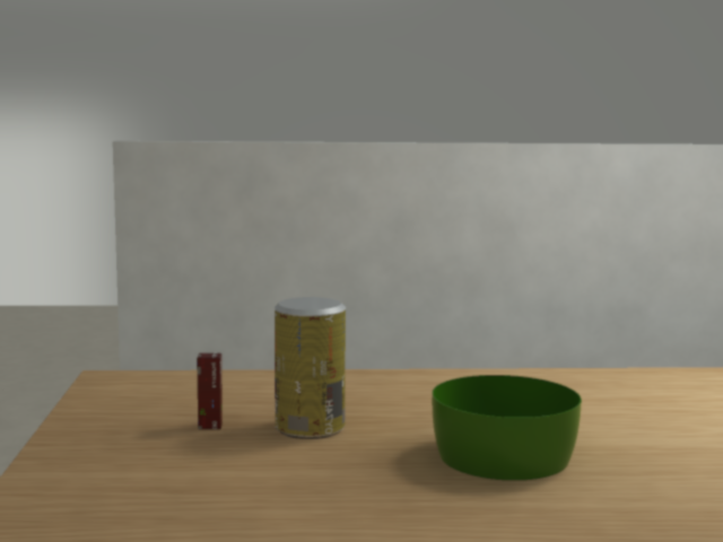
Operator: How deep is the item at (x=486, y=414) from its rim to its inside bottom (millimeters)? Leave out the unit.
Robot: 51
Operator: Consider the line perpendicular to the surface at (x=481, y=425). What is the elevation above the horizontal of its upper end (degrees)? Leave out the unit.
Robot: 2
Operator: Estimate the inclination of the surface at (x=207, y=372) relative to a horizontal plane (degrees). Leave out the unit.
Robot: 90
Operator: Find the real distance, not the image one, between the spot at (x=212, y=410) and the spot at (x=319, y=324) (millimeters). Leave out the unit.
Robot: 138
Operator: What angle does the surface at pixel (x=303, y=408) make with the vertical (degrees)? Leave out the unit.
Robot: 0
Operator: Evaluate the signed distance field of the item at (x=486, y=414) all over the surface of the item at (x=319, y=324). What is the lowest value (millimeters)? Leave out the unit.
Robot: 91
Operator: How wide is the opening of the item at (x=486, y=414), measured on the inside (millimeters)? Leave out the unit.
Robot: 127
